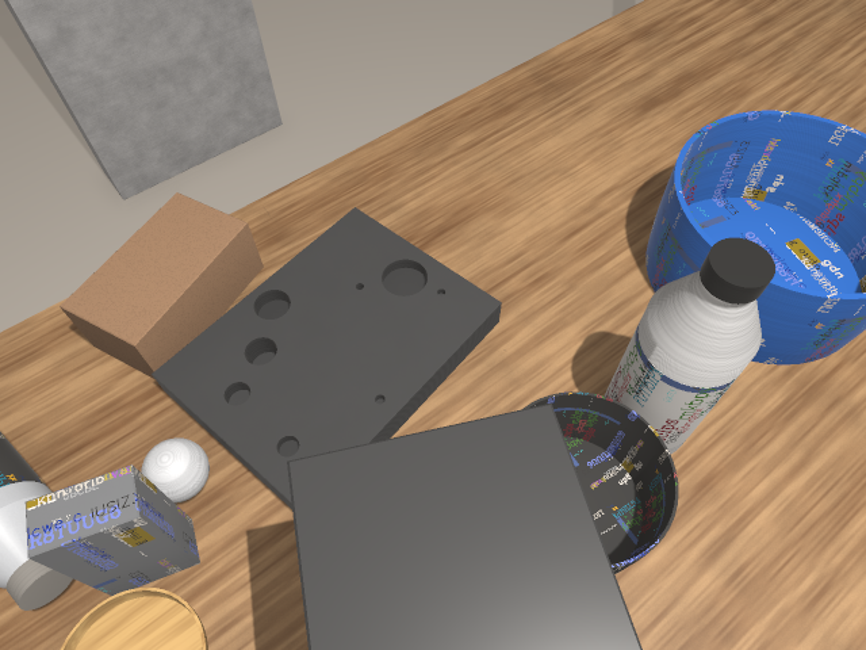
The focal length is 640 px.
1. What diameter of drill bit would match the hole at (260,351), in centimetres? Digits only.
2.2
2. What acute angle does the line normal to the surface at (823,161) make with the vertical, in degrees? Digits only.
89
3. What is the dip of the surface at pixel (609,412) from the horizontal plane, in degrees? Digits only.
88
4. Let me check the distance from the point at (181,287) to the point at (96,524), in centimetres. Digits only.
17.9
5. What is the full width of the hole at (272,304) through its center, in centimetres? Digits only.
2.6
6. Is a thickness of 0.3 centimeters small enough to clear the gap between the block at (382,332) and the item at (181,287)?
Yep.
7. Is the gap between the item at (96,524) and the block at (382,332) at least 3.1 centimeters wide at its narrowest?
Yep.
